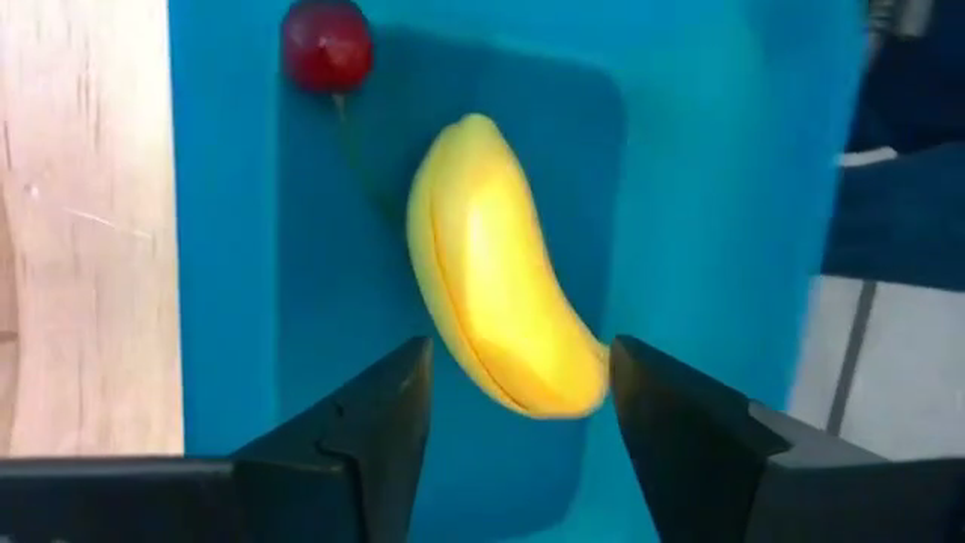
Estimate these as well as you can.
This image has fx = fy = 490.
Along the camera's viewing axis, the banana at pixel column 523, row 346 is 12 cm out.
